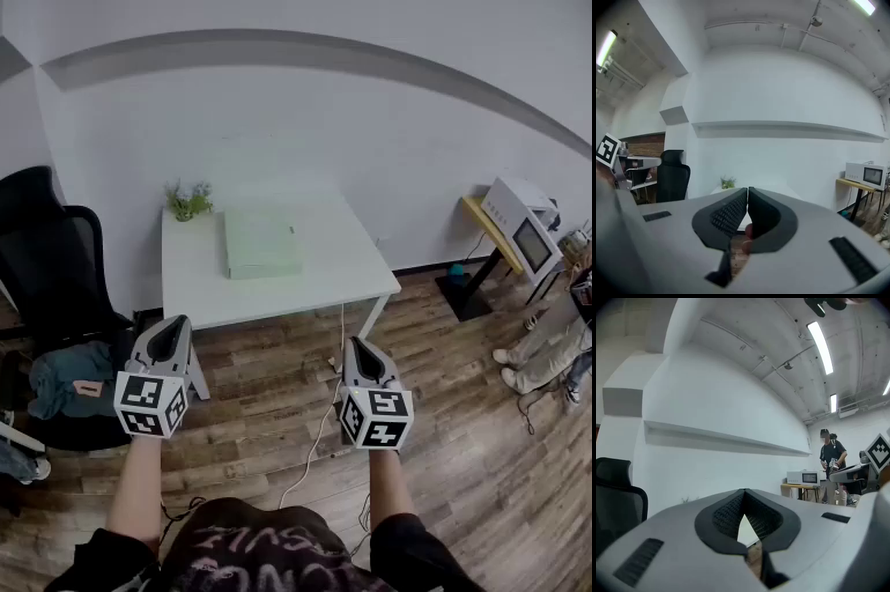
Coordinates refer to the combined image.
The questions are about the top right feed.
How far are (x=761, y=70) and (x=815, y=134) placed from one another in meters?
1.134

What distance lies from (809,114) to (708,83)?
132.8 centimetres

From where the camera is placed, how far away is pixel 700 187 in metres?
1.006

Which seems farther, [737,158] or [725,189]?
[737,158]

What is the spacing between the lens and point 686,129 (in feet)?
2.935

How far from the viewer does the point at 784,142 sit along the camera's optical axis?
0.966 metres

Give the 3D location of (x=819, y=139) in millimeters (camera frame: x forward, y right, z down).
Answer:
(921, 1034, -96)

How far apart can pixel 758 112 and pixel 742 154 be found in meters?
0.493

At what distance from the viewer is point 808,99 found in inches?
32.58

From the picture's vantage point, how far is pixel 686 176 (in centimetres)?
70.9

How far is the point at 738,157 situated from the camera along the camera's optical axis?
3.278ft

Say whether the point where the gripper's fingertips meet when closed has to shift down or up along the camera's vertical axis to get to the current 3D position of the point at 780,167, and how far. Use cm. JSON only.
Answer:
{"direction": "down", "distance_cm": 19.0}

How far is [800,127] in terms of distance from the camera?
0.962 metres

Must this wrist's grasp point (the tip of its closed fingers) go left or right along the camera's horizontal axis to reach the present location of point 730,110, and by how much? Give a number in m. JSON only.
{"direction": "left", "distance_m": 0.145}

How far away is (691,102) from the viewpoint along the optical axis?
35.45 inches

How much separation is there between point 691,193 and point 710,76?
4.967ft

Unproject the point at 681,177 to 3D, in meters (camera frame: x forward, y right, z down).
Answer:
(0.707, -0.581, 0.281)

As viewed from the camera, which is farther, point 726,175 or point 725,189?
point 726,175

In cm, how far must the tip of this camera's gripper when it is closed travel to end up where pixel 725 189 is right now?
87.4

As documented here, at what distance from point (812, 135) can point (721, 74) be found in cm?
148.3

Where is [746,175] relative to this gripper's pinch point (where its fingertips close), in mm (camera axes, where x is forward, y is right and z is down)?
(864, 38, 277)

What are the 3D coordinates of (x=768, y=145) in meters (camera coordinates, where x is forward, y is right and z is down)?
(0.982, 0.298, -0.023)

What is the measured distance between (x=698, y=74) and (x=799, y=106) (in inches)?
54.78

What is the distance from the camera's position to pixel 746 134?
1016 mm

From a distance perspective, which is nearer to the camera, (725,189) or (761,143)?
(725,189)
